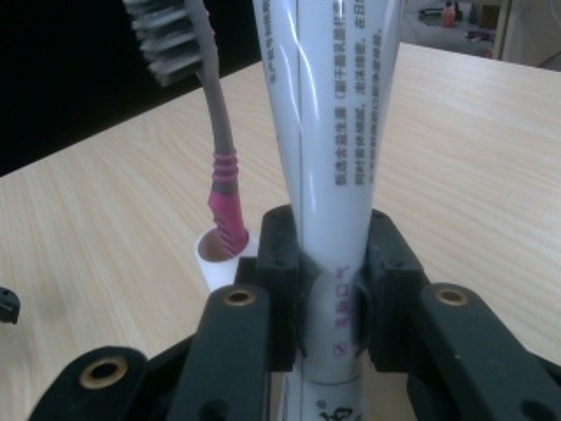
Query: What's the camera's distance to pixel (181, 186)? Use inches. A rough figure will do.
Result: 14 in
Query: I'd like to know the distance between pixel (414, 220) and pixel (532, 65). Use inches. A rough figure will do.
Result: 70 in
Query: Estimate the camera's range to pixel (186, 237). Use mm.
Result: 298 mm
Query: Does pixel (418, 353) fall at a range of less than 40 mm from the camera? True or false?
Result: False
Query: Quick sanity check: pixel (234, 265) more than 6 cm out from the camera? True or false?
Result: True
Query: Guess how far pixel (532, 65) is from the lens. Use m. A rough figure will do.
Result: 1.60 m
